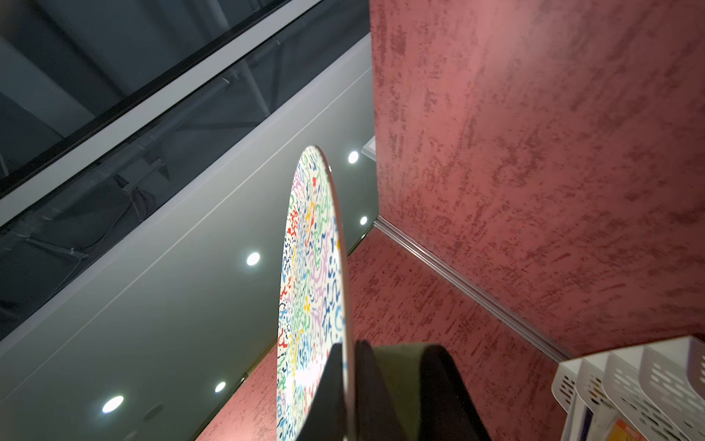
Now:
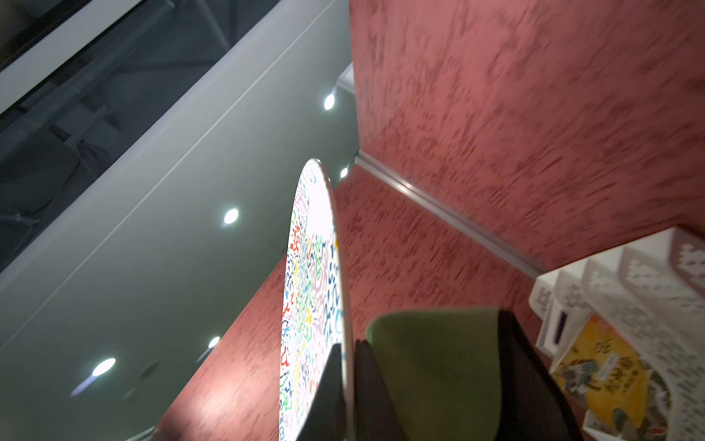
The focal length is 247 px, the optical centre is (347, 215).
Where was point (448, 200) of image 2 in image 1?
[464, 271]
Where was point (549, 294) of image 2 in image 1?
[572, 385]
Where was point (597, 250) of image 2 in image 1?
[620, 344]
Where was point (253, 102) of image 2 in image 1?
[284, 158]
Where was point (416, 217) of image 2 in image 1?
[432, 284]
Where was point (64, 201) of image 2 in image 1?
[111, 239]
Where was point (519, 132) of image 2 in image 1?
[526, 227]
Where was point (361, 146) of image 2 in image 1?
[380, 213]
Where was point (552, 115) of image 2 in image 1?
[555, 218]
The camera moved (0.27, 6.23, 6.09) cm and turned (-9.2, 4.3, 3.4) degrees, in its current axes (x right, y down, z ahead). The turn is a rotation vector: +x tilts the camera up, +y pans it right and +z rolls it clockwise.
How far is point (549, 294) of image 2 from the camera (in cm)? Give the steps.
Same point in image 1: (572, 385)
Lens distortion: small, but non-square pixels can throw off triangulation
Estimated depth ~ 65.6 cm
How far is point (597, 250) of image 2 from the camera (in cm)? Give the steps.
Same point in image 1: (620, 344)
Lens distortion: small, but non-square pixels can throw off triangulation
Estimated depth ~ 56.0 cm
